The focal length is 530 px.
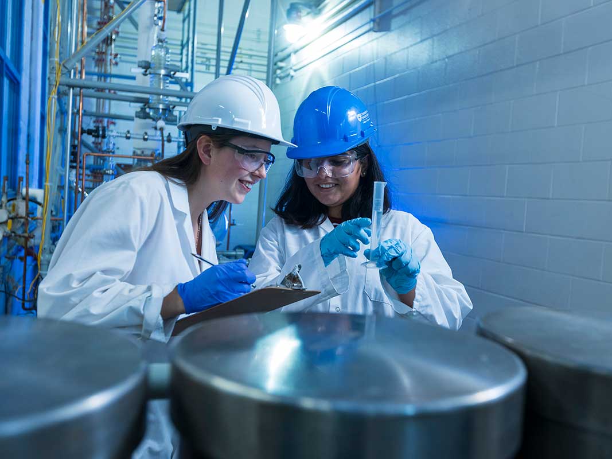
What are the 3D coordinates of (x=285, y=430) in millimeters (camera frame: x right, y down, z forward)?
(-11, 115, 301)

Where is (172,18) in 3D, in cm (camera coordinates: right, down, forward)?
(-176, -278, 695)

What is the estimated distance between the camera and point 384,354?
0.38m

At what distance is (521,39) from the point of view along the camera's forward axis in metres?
2.25

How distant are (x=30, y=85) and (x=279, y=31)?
2.49 m

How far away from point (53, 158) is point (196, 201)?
1.60 meters

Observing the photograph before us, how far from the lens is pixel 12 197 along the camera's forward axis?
3.52 metres

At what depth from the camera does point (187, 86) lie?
536 cm

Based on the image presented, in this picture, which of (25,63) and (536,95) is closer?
(536,95)

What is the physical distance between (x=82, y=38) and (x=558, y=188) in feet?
15.9

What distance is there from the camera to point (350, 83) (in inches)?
155

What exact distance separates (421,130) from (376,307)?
1.48 metres

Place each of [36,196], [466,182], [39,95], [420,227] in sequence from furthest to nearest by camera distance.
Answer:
[39,95] > [36,196] > [466,182] > [420,227]

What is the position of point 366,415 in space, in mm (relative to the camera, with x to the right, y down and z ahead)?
(34, 103, 291)

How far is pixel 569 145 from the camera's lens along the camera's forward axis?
2.01 m

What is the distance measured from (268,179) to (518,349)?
528 centimetres

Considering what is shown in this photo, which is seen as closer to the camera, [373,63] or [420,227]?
[420,227]

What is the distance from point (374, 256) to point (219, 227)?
3.47ft

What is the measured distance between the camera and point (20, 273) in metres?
4.06

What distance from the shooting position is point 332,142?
1.96 meters

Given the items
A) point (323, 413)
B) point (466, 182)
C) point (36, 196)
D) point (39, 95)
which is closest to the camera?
point (323, 413)

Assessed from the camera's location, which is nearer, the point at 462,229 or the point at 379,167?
the point at 379,167

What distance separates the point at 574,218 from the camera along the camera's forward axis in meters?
1.98
